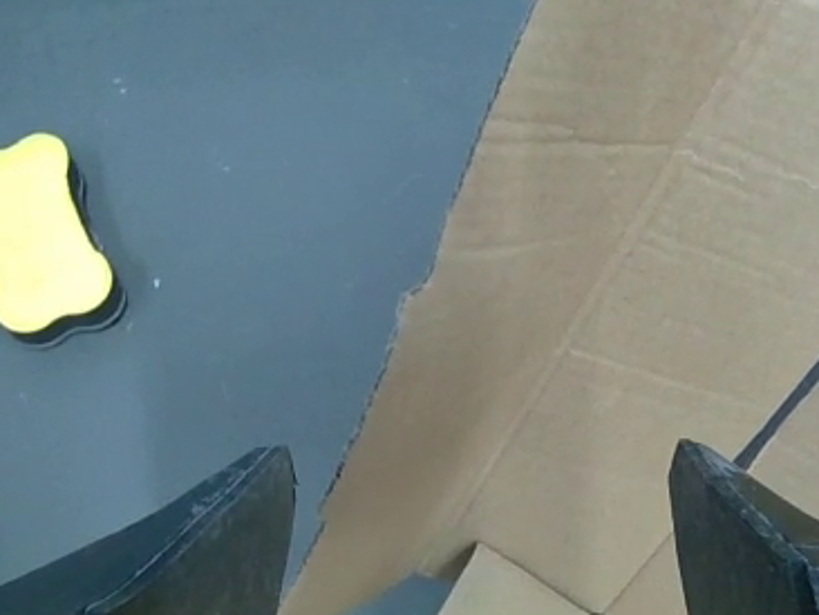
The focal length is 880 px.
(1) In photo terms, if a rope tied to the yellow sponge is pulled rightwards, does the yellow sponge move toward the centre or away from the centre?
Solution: Toward the centre
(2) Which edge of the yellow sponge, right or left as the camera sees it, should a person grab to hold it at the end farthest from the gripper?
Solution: Left
